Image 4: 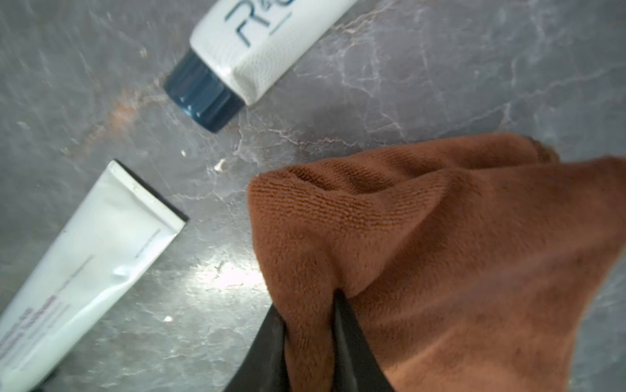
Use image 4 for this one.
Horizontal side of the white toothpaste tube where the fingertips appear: right
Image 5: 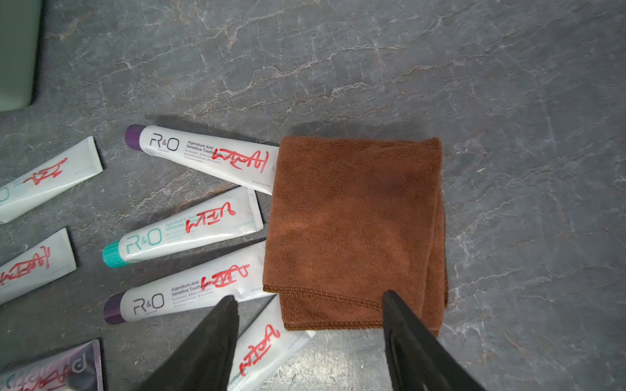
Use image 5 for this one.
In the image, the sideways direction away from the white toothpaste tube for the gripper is right.
